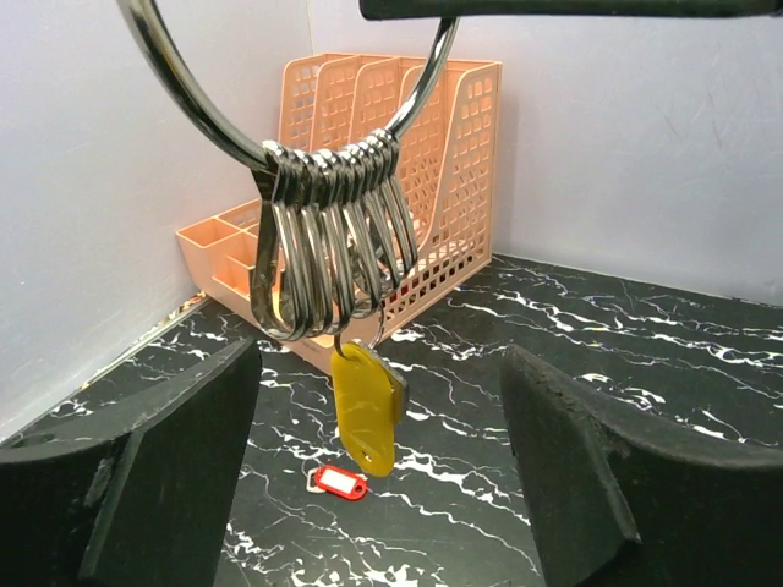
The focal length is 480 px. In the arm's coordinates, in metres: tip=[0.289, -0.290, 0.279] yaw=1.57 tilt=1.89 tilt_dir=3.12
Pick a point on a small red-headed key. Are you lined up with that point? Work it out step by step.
Small red-headed key: pixel (333, 479)
Spot straight below the gripper: (376, 357)
Offset right in the picture ≈ -0.059 m
Offset up in the picture ≈ 0.155 m (measured parallel to the ground, though from here the point appears below the landing spot)
Picture right, in the arm's axes = (cos(yaw), sin(yaw)) = (cos(1.57), sin(1.57)) = (0.001, 1.000)
Picture up, in the arm's axes = (-sin(yaw), cos(yaw)) = (-1.000, 0.001)
Move = offset right * picture right + offset up * picture up = -0.059 * (0.001, 1.000) + 0.155 * (-1.000, 0.001) = (-0.155, -0.059) m
New position = tip + move = (0.289, -0.290) + (-0.155, -0.059) = (0.134, -0.349) m
Distance to move = sqrt((-0.155)^2 + (-0.059)^2) = 0.166 m
Lined up (within 0.02 m)? 0.166 >= 0.02, so no
